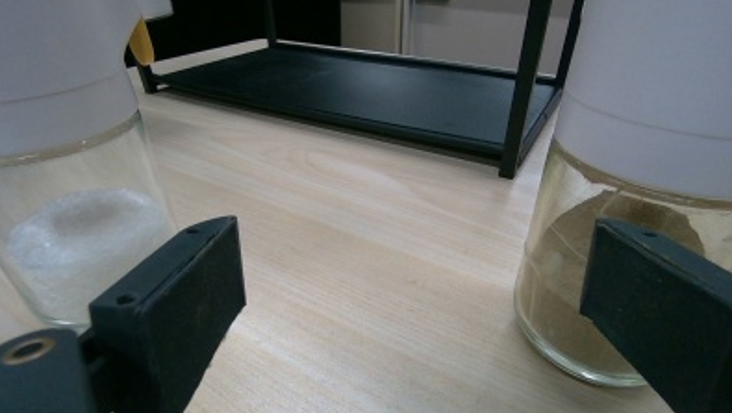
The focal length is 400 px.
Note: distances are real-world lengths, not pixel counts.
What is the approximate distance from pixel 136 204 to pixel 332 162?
162 millimetres

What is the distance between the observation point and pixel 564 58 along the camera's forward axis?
0.392m

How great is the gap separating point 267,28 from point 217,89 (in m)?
0.212

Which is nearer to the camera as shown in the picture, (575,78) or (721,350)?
(721,350)

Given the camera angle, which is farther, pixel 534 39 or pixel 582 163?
pixel 534 39

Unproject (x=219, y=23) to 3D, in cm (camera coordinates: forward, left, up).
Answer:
(114.8, 41.5, 52.1)

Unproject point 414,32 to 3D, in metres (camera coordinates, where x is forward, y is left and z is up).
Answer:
(1.752, -0.211, 0.760)

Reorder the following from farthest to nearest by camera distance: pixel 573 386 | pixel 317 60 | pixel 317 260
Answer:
pixel 317 60 > pixel 317 260 > pixel 573 386

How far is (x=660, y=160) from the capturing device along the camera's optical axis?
9.6 centimetres

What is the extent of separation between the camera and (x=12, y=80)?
108 millimetres

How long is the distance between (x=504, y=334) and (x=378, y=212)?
10.2 centimetres

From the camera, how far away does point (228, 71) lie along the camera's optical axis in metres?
0.473

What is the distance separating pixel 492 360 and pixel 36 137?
0.166 meters

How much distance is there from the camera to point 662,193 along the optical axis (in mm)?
99

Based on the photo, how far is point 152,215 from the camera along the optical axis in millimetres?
155

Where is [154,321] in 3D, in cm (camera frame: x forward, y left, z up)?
(6.1, 3.2, -1.7)

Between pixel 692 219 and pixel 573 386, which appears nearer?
pixel 692 219

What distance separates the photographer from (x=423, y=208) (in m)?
0.240

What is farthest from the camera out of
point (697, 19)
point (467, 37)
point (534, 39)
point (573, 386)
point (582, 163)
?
point (467, 37)

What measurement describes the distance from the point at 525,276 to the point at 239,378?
0.113 m

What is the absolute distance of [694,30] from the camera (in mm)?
83

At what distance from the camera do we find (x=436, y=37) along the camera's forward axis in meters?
1.711

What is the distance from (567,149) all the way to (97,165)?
14.6 cm
